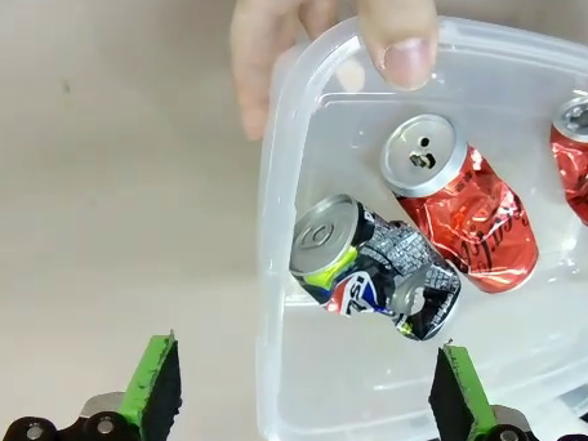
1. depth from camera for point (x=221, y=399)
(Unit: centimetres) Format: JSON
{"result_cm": 46.3}
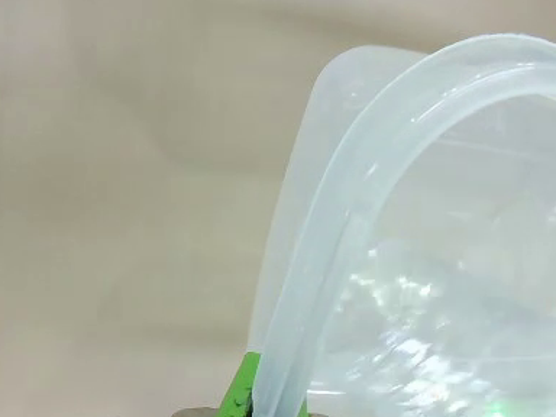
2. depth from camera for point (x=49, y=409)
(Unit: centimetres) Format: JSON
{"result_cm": 31.6}
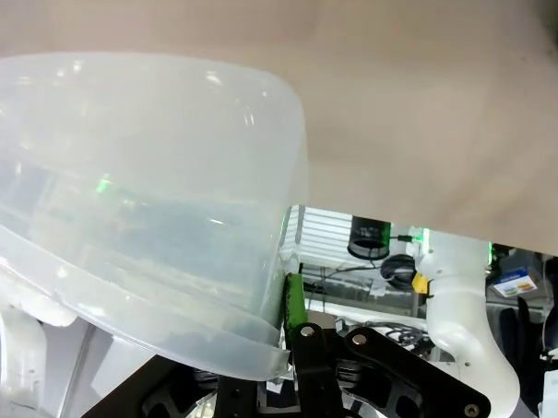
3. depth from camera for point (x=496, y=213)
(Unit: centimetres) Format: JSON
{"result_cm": 36.0}
